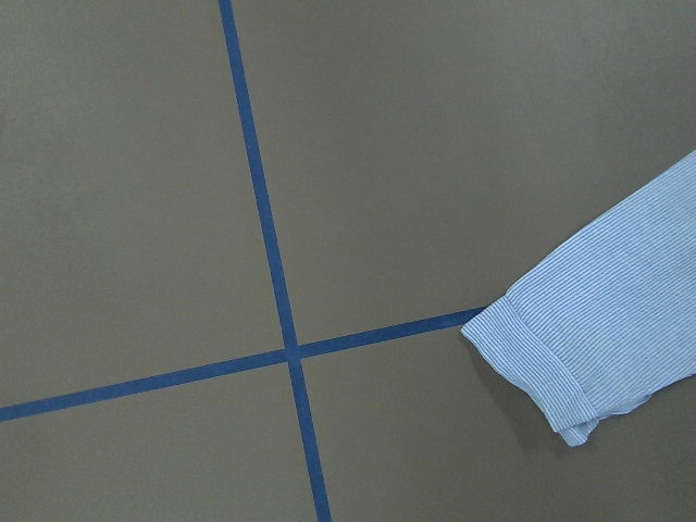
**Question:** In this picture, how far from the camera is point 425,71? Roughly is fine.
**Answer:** That's 0.41 m.

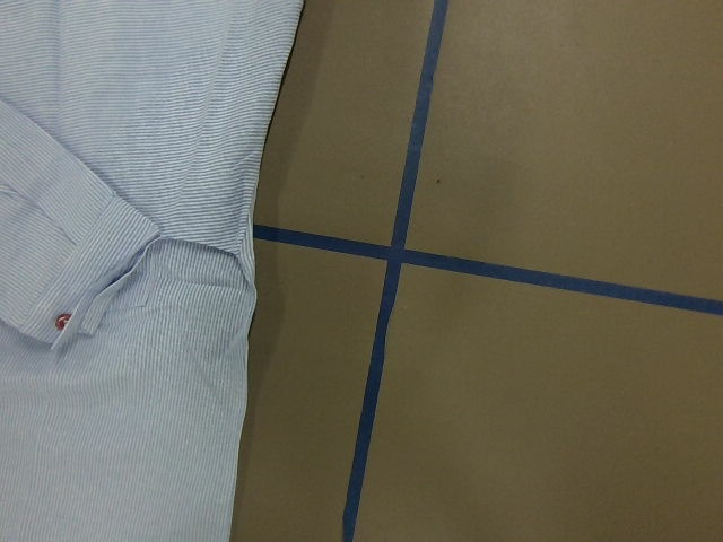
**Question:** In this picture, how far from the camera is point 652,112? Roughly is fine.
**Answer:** That's 0.37 m.

